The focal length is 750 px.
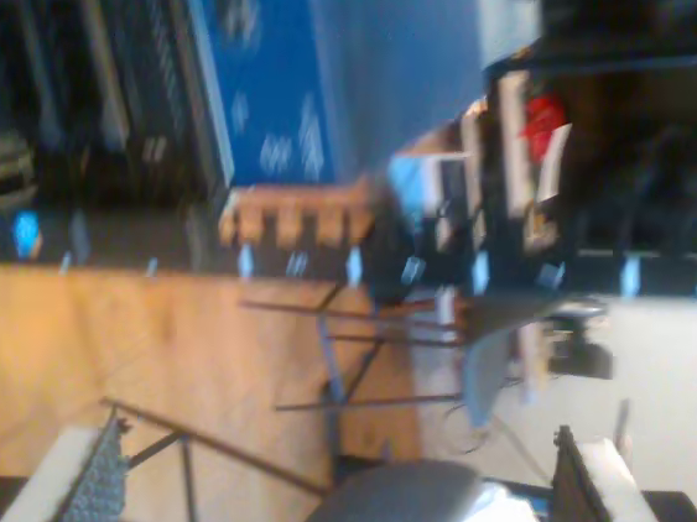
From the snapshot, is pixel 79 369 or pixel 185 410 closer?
pixel 79 369

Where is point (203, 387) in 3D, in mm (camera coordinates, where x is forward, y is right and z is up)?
(2045, -392, -343)

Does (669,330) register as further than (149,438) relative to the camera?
Yes

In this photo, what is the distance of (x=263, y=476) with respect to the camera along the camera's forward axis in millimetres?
2247

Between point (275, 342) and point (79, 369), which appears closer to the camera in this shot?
point (79, 369)

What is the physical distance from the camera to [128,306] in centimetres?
178.7

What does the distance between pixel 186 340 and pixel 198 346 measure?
55 millimetres

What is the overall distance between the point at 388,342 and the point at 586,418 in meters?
0.81

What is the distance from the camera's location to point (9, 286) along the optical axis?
60.20 inches

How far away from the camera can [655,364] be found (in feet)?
8.51

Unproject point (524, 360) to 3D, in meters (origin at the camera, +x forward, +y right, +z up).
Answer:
(2.250, 0.522, -0.296)

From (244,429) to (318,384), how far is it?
0.39 m

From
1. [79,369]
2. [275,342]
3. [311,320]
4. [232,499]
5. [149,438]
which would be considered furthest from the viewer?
[311,320]

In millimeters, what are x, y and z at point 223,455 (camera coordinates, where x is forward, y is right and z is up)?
(2083, -344, -536)

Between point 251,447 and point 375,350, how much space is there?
616mm

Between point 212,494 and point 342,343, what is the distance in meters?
0.70

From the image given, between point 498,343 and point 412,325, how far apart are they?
2.844ft

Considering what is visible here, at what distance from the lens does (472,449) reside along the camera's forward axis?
3019 millimetres

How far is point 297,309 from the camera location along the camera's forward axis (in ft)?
7.83

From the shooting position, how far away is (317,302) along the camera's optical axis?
97.47 inches

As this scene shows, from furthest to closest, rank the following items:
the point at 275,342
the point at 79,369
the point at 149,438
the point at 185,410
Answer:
the point at 275,342
the point at 185,410
the point at 149,438
the point at 79,369

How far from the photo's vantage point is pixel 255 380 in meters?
2.24

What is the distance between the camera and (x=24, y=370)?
1573 mm
